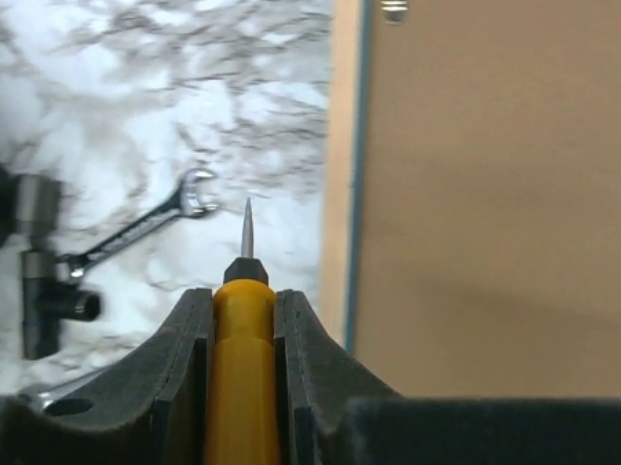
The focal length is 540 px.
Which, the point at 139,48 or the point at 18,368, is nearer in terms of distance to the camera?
the point at 139,48

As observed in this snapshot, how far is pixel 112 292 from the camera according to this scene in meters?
0.350

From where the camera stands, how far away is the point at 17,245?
0.389 meters

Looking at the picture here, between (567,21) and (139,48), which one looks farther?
(139,48)

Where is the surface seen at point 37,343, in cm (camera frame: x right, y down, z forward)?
(-18.7, 7.6, 35.7)

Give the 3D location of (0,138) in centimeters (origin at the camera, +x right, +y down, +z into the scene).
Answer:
(-23.1, -7.1, 38.6)

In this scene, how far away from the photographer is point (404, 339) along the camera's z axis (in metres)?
0.256

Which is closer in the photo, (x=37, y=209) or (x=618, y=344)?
(x=618, y=344)

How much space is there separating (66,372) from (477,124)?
320 mm

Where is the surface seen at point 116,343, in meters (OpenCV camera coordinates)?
(-0.130, 0.074, 0.352)

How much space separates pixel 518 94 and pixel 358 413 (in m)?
0.217

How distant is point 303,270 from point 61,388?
21.8 centimetres

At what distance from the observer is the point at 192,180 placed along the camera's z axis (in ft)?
1.023

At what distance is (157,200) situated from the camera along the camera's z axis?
32.6cm

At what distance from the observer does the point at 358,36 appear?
244mm

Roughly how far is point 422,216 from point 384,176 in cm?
2.5

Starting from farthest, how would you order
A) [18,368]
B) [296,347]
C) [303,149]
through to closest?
[18,368] → [303,149] → [296,347]

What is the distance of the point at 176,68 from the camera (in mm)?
311

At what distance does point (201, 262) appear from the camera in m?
0.316

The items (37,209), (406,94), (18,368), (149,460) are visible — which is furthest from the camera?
(18,368)

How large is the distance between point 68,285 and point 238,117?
0.566 feet

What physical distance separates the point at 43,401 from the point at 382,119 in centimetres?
31.7

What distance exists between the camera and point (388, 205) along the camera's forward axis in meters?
0.254
